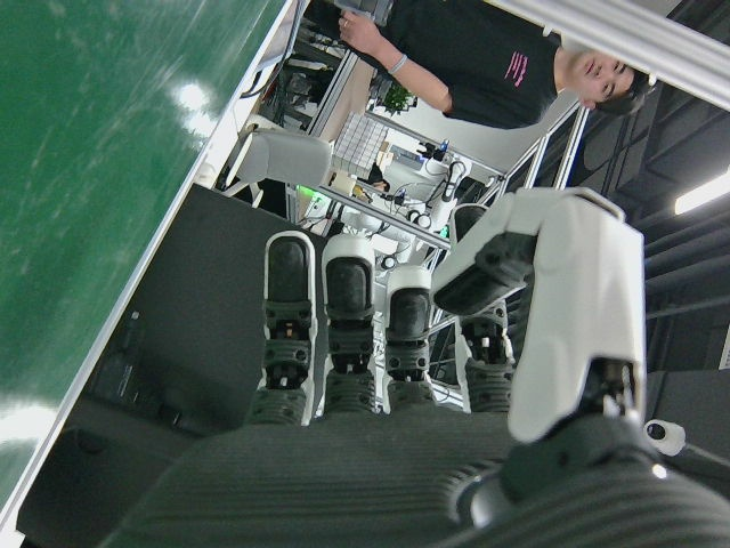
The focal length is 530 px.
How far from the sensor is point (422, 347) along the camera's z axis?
0.750ft

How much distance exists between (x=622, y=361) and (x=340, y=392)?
0.121m

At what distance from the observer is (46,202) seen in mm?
165

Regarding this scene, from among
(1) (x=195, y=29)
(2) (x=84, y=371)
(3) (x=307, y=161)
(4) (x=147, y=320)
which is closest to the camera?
(1) (x=195, y=29)

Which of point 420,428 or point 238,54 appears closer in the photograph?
point 420,428

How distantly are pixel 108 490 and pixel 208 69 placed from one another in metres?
0.579

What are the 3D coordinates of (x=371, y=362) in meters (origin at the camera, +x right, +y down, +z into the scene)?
(0.002, 0.037, 0.233)

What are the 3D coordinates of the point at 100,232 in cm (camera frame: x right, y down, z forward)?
(-11.1, -1.9, 22.1)

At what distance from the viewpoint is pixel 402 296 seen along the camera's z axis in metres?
0.205

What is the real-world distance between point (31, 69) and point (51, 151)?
33mm

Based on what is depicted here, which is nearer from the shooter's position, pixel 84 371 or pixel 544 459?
pixel 544 459

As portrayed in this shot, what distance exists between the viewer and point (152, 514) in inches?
3.31

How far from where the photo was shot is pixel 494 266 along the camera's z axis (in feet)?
0.405

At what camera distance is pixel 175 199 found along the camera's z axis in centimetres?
30.3

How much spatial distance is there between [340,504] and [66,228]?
6.09 inches

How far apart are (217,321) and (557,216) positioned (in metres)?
0.566

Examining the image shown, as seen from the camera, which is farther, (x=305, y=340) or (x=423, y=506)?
(x=305, y=340)

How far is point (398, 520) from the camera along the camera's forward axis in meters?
0.083

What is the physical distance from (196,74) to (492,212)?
184 millimetres

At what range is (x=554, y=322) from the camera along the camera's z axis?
9.1 cm

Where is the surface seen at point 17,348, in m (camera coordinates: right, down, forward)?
(-0.130, 0.026, 0.196)

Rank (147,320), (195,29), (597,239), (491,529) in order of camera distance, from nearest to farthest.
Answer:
(491,529) → (597,239) → (195,29) → (147,320)

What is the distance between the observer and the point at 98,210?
8.17 inches
